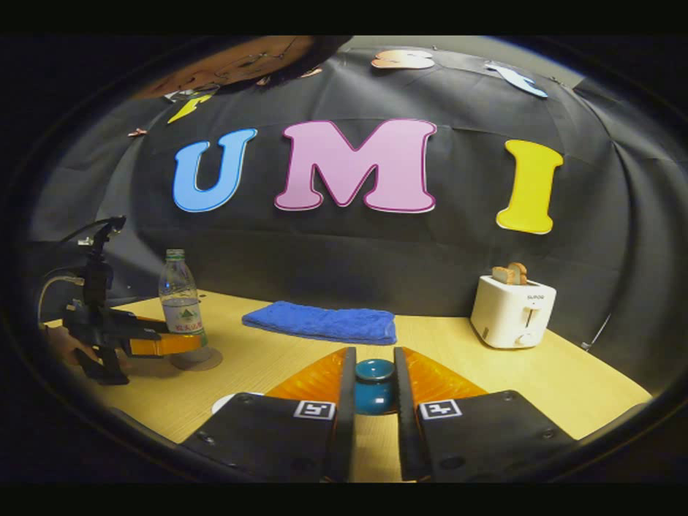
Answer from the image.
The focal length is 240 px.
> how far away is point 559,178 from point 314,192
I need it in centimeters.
69.3 centimeters
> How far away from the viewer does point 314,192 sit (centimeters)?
58.4 centimeters
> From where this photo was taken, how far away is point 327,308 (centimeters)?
65.9 centimeters
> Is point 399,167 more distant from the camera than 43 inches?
no
